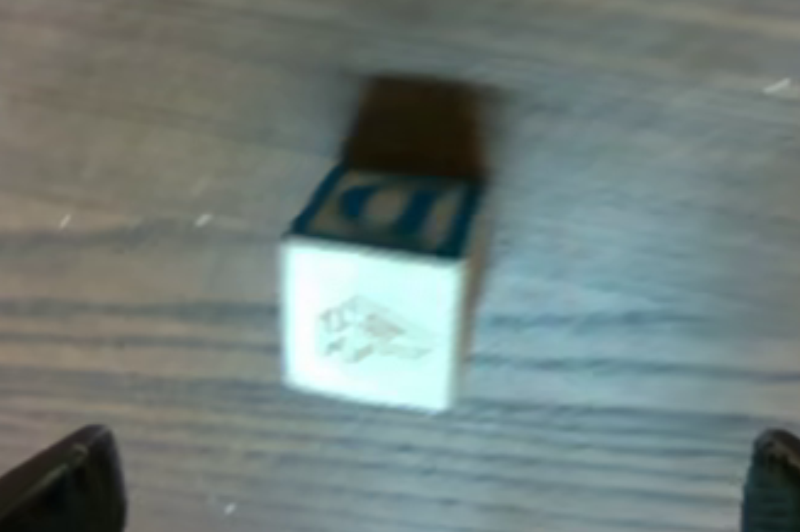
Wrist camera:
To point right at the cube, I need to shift one centimetre to the left and one centimetre up.
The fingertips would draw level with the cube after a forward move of four centimetres.
